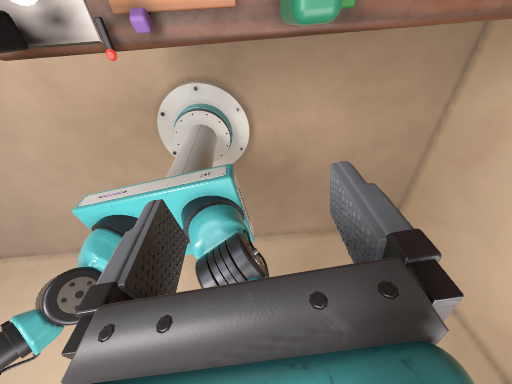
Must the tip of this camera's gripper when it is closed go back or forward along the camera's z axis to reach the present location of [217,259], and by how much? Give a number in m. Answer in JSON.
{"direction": "forward", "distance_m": 0.337}

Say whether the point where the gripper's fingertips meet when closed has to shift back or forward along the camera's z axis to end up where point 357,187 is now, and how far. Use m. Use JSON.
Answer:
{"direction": "back", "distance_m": 0.035}

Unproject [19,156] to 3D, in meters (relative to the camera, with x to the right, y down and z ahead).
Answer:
(-1.509, -0.227, 1.381)

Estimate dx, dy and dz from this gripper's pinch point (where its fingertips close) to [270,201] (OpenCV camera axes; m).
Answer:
(0.119, 0.068, 1.600)

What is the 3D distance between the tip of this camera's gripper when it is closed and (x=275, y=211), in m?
1.686

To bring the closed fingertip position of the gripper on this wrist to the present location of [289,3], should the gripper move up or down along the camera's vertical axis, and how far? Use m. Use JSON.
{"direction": "up", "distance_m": 0.278}

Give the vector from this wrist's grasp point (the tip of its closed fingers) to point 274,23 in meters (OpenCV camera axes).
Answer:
(0.038, -0.328, 0.280)

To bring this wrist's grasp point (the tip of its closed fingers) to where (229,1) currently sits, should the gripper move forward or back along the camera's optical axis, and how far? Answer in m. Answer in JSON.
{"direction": "forward", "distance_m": 0.250}

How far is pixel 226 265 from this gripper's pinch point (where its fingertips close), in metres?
0.364

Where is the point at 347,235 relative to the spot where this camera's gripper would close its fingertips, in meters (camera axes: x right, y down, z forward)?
(0.049, 0.013, -0.023)

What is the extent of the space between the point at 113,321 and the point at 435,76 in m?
1.707

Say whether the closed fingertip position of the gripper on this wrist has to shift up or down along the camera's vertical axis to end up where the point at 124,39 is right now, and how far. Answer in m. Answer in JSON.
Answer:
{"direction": "up", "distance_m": 0.300}

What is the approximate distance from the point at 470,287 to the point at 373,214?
1810 mm

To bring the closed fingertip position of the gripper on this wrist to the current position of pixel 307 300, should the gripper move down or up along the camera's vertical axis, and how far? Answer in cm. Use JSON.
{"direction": "down", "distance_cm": 2.0}

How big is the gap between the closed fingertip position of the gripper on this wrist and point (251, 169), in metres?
1.414

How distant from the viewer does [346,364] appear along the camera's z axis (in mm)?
46

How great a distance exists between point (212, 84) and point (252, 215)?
103.5cm

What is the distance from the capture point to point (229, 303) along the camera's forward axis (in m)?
0.061

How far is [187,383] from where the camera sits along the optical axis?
5.0 cm

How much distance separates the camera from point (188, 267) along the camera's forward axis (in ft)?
5.851
